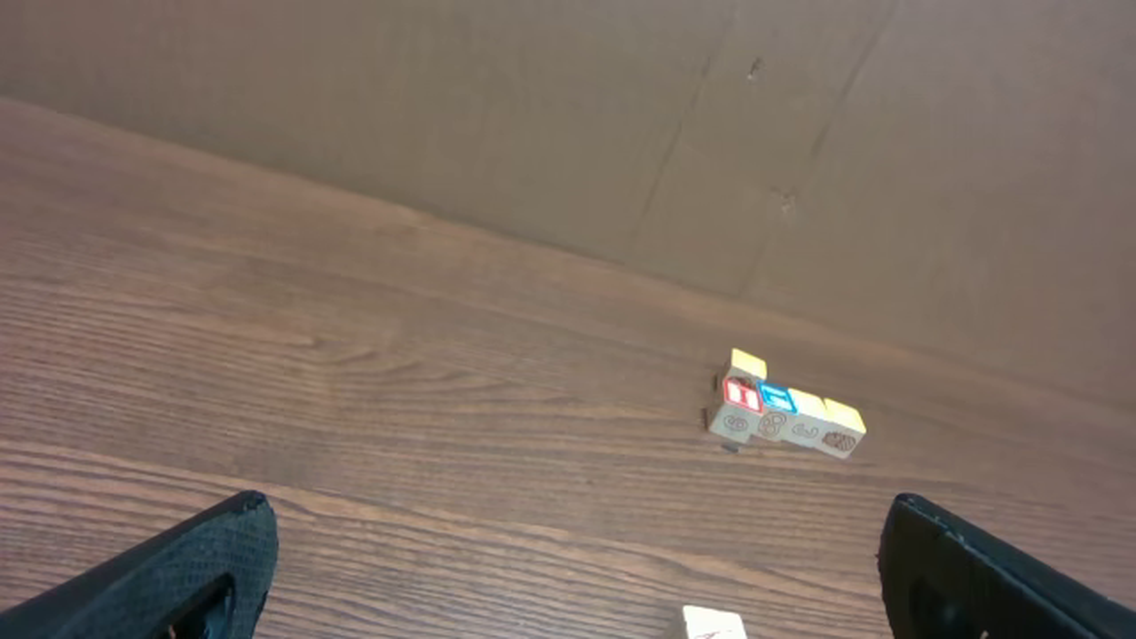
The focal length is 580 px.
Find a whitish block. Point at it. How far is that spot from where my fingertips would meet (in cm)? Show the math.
Where the fingertips would meet: pixel (564, 525), depth ≈ 9.5 cm
Whitish block: pixel (735, 410), depth ≈ 41.8 cm
Ahead = object depth − fingertip depth = 41.8 − 9.5 = 32.3 cm
Right of the fingertips ≈ 12.1 cm
Down from the fingertips ≈ 3.1 cm
Distance = √(ahead² + right² + down²) = √(32.3² + 12.1² + 3.1²) = 34.6 cm
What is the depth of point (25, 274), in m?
0.339
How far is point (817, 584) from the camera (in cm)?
33.0
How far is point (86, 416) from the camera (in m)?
0.272
